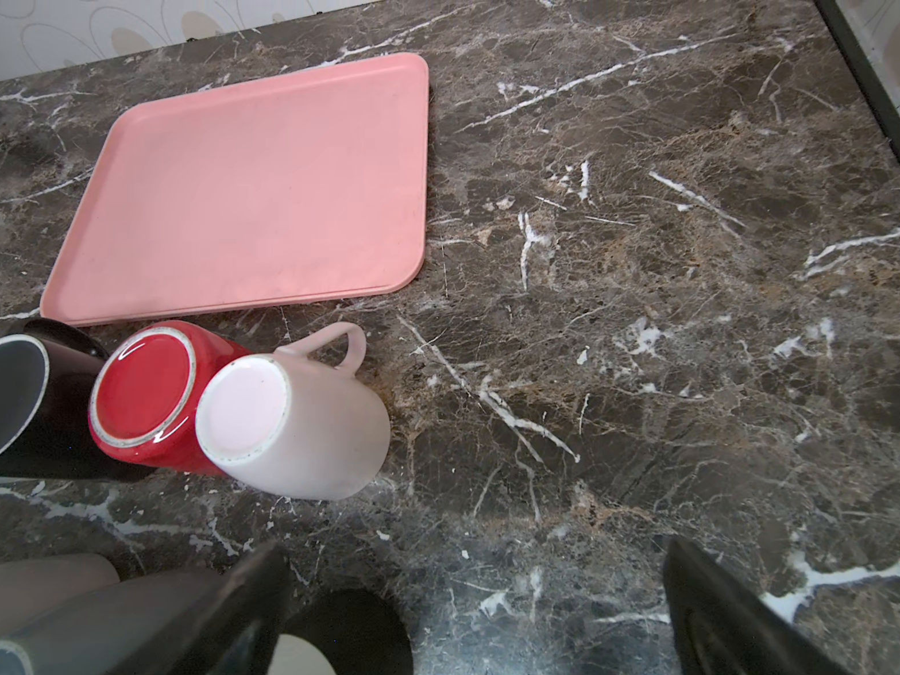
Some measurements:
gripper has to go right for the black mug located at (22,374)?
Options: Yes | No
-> No
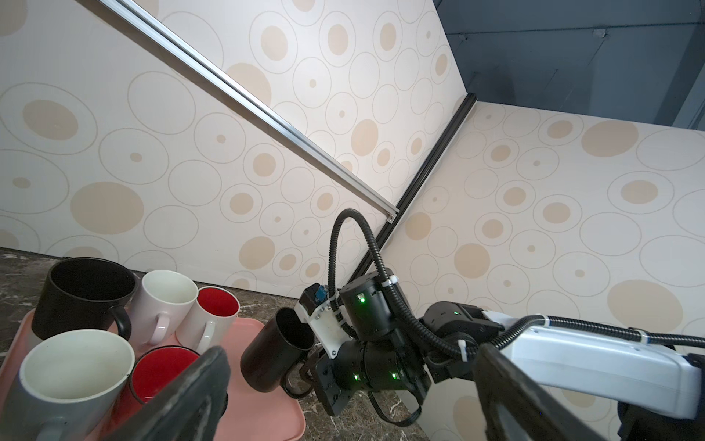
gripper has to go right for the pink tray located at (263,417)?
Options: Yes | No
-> No
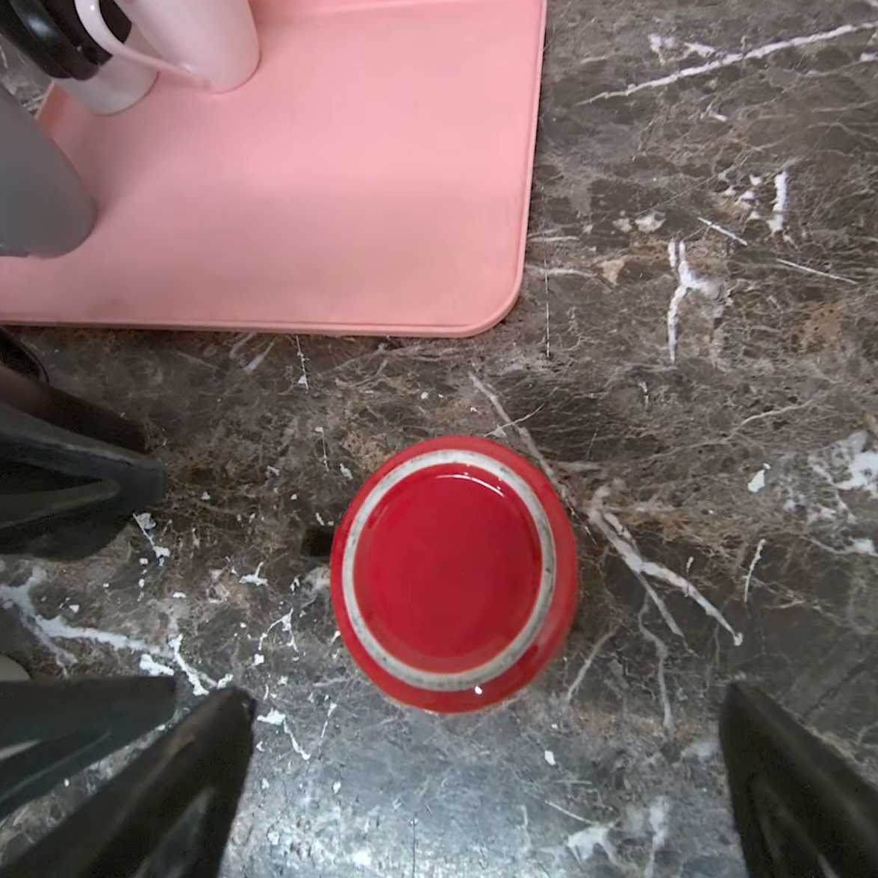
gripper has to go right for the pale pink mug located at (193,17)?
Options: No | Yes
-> No
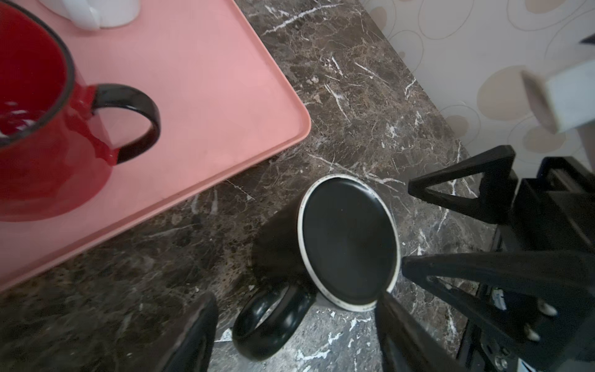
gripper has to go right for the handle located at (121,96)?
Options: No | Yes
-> No
